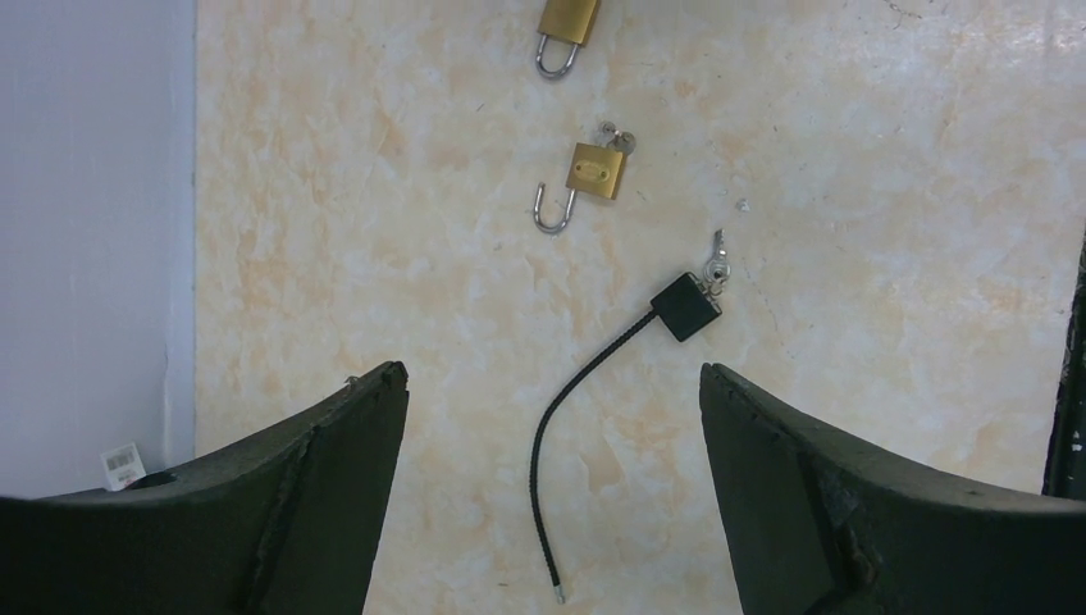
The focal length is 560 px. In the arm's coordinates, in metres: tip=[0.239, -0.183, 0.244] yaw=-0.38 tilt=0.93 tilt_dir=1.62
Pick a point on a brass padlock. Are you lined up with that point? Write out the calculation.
Brass padlock: pixel (560, 26)
Spot straight below the gripper: (728, 321)
Offset right in the picture ≈ -0.110 m
Offset up in the picture ≈ 0.196 m
Picture right, in the arm's axes = (cos(yaw), sin(yaw)) = (cos(-0.38), sin(-0.38)) = (0.929, -0.371)
Picture up, in the arm's axes = (-sin(yaw), cos(yaw)) = (0.371, 0.929)
Move = offset right · picture right + offset up · picture up = -0.110 · (0.929, -0.371) + 0.196 · (0.371, 0.929) = (-0.029, 0.223) m
Target = tip + move = (0.239, -0.183) + (-0.029, 0.223) = (0.210, 0.040) m
Distance to move = √((-0.029)² + 0.223²) = 0.225 m
Lined up (within 0.02 m)? 0.225 ≥ 0.02, so no
